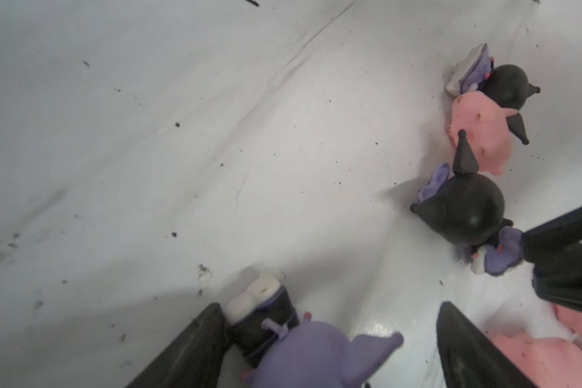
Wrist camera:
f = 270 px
Measuring distance in pixels from the image's bottom edge, which of the pink pig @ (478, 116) or the purple figurine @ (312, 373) is closer? the purple figurine
Suppose the purple figurine and the pink pig traded spots. Would the purple figurine then be nearer the camera than the pink pig? no
One person says the pink pig is left of the purple figurine in the camera view; another says right. Which word did the mistaken person use: left or right? left
If this photo were flipped left-to-right, would the pink pig appear to the left or right of the purple figurine? left
